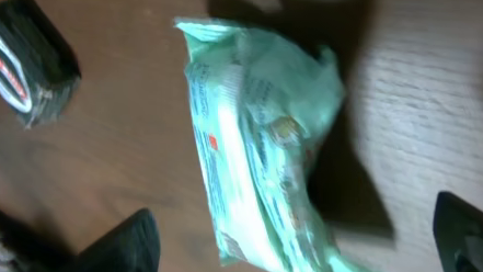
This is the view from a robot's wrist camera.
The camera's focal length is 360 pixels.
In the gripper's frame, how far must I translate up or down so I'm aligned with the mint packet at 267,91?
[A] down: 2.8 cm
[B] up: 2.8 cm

[B]

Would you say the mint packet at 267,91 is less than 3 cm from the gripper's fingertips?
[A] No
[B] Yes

[A]

